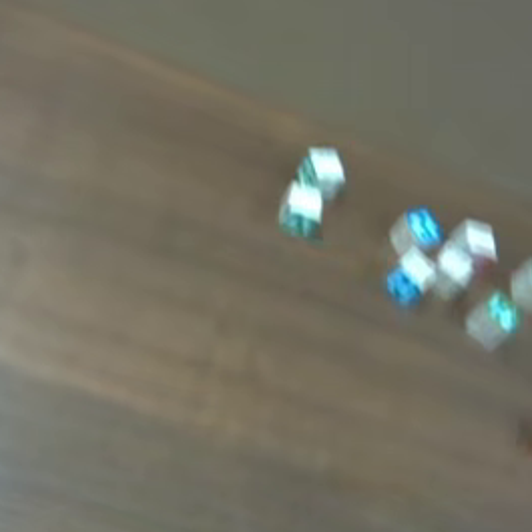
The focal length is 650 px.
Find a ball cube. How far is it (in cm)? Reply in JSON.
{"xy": [304, 201], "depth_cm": 59.1}
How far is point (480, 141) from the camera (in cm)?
67.4
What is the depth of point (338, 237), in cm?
62.0
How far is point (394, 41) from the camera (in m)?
0.604
